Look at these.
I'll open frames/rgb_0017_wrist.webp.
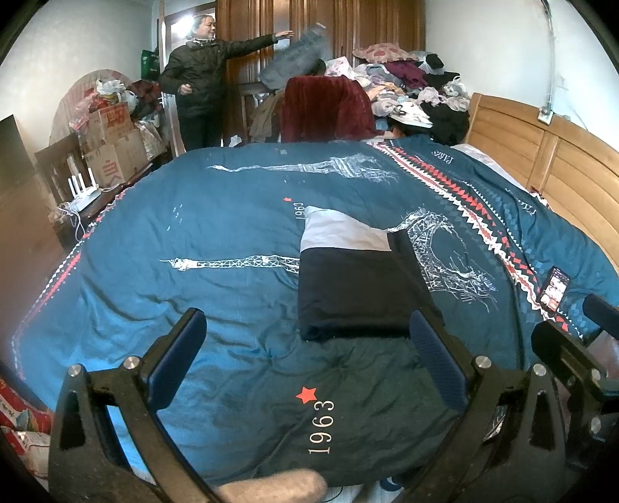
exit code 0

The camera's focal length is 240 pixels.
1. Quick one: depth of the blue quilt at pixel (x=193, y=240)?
Roughly 54.9 cm from the viewpoint.
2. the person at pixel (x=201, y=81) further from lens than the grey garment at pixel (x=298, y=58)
No
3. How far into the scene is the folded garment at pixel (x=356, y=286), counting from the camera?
Its depth is about 41.3 cm.
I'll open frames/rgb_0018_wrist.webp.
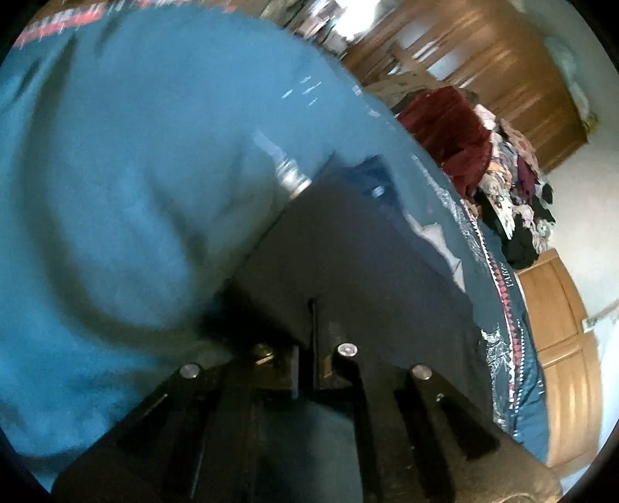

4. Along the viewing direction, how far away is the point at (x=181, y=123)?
14.1 cm from the camera.
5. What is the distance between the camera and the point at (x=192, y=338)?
I'd say 9.4 cm.
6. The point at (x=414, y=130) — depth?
Close to 119.2 cm.
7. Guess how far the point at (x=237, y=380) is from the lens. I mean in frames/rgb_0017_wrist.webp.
29.8 cm or so.
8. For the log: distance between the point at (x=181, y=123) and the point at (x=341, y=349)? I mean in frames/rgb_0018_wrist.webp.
Roughly 17.6 cm.
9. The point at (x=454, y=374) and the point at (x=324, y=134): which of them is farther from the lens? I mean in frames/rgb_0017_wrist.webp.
It's the point at (x=324, y=134).
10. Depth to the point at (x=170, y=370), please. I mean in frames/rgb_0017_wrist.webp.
Around 6.9 cm.
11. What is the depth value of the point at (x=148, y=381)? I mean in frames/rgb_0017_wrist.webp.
That's 5.6 cm.
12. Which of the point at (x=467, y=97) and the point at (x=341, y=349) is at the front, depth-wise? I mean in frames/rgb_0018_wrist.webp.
That would be the point at (x=341, y=349).
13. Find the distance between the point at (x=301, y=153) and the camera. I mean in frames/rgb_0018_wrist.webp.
It's roughly 23.2 cm from the lens.
